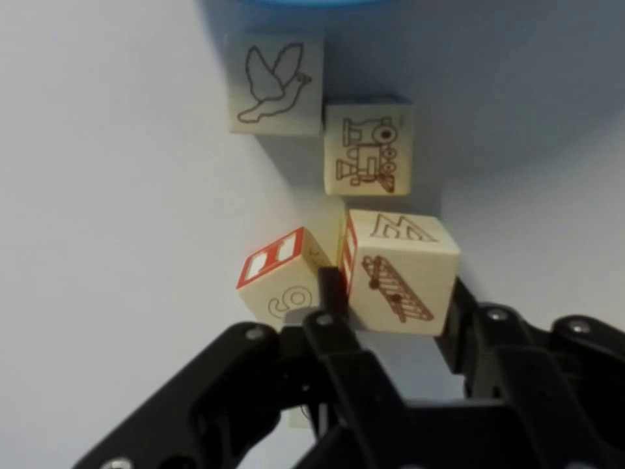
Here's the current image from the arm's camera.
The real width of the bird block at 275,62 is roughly 3 centimetres.
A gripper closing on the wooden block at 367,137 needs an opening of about 3 centimetres.
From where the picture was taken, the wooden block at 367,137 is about 16 centimetres away.
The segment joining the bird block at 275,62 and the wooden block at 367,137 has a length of 4 centimetres.
